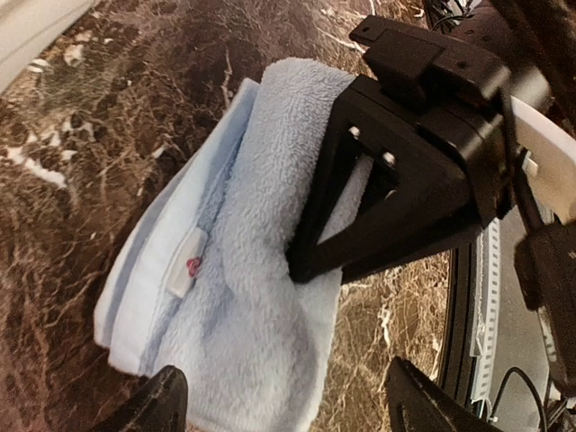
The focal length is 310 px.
sideways and up-down gripper shift to the sewn label: 43 mm to the left and 16 mm up
fingers to the blue towel seen at [247, 333] forward along the tool axis: 28 mm
approach-axis distance from the gripper tips to the sewn label: 47 mm
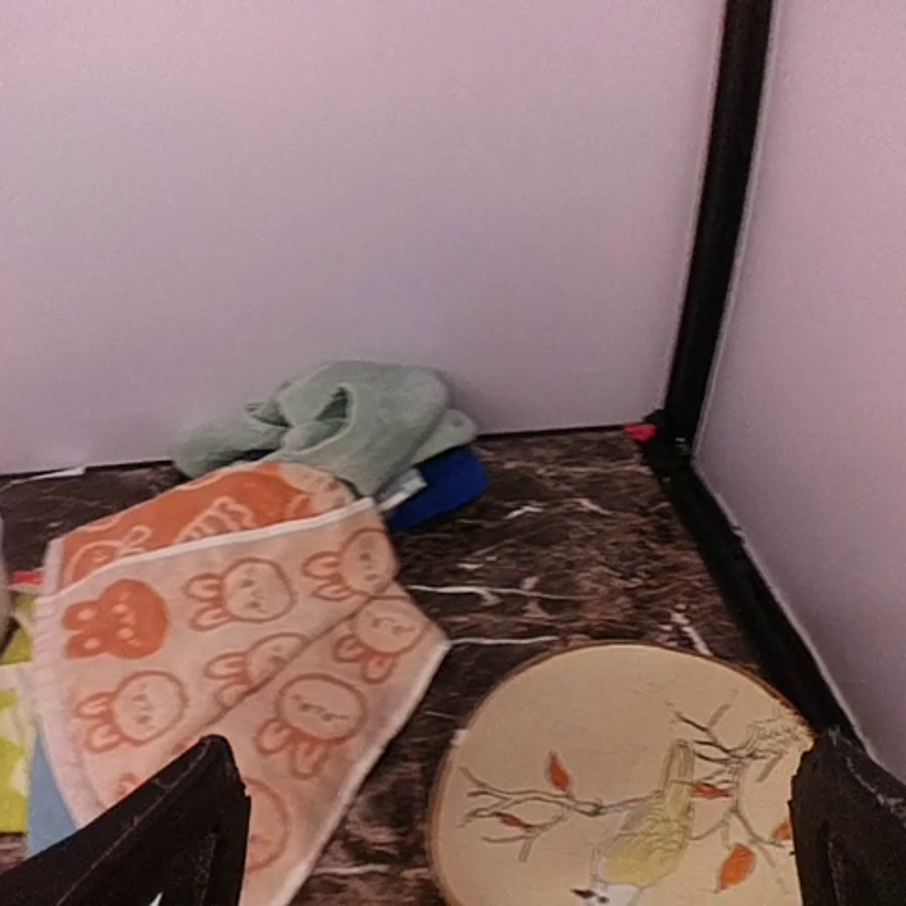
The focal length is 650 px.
fingers to the blue towel seen at [455, 480] forward along the tool axis: 339 mm
